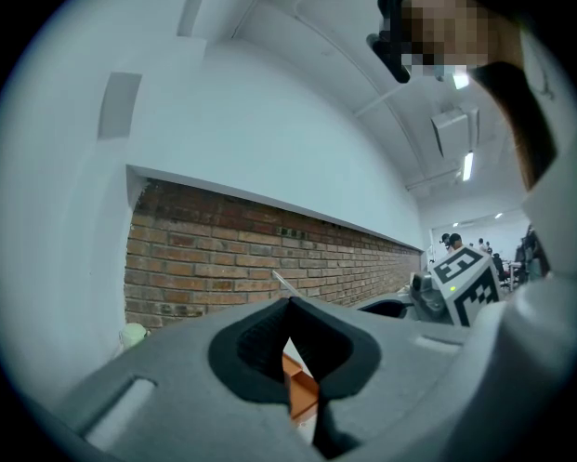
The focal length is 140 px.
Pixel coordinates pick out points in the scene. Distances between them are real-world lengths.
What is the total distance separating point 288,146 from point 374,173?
1264mm

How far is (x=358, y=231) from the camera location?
124.0cm

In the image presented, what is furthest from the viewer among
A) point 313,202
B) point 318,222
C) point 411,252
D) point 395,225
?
point 411,252

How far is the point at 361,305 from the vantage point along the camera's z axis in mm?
170

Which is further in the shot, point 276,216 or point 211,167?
point 276,216

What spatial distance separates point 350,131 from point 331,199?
3.582ft

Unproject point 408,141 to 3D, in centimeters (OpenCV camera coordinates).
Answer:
(209.6, -157.4, 175.5)

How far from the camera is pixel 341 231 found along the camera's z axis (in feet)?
3.574

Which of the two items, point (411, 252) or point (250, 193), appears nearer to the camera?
point (250, 193)

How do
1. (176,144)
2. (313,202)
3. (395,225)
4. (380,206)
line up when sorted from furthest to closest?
1. (395,225)
2. (380,206)
3. (313,202)
4. (176,144)

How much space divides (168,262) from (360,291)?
1387mm

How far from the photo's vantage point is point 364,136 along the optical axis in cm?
154.1

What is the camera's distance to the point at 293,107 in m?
0.810

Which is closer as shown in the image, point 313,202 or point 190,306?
point 190,306

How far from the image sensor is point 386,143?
1986mm

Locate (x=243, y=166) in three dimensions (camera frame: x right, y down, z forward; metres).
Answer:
(-0.190, -0.273, 0.554)

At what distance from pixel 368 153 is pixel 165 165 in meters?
1.907

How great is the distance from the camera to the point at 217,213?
2.000 feet

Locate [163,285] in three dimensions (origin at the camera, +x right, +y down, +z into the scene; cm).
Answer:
(-50.1, 22.0, 43.6)

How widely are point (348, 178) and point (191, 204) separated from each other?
107.2cm

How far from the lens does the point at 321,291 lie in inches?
34.38

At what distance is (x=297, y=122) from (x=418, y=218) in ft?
14.402

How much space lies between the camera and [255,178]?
0.579 metres
